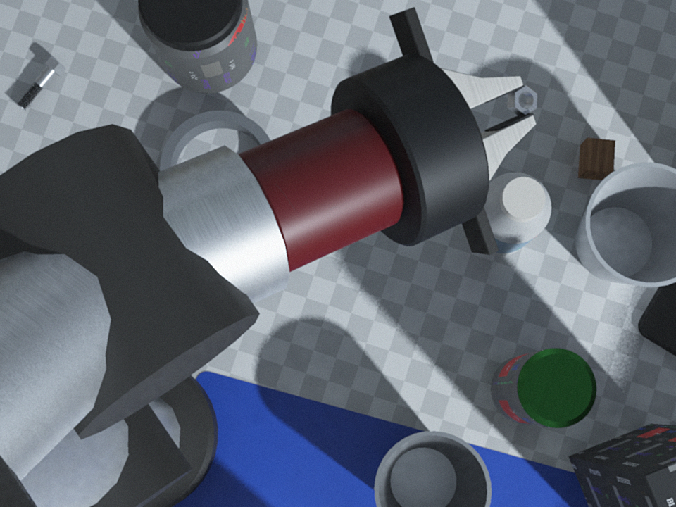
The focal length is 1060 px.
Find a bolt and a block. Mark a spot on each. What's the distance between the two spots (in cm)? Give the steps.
Bolt: at (41, 81), depth ≈ 86.0 cm
Block: at (596, 158), depth ≈ 83.6 cm
Offset in the image plane ≈ 44.8 cm
Depth offset = 86.0 − 83.6 = 2.4 cm
Distance = √(offset in the image plane² + depth offset²) = √(44.8² + 2.4²) = 44.9 cm
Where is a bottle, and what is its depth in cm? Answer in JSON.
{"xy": [516, 210], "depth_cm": 74.3}
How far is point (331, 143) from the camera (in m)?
0.47
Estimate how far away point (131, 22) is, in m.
0.88
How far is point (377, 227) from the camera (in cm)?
48.2
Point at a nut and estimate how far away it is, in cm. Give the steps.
Pixel: (529, 101)
Opposite edges: (508, 108), (537, 94)
Apparent span = √((537 − 508)² + (108 − 94)²) = 32 px
Physical span ≈ 1.6 cm
Depth = focal length × physical span / apparent span = 1060 × 1.6 / 32 = 53.0 cm
